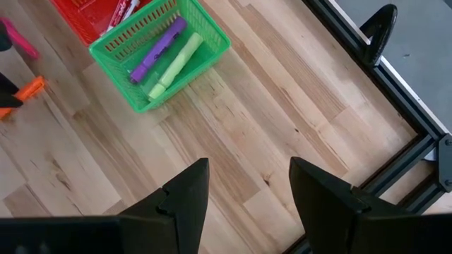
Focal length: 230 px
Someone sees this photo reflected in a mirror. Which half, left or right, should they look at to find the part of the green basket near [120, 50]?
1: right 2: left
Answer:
1
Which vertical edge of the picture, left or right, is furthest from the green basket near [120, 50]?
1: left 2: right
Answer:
2
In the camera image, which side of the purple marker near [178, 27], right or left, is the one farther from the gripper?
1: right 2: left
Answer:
2
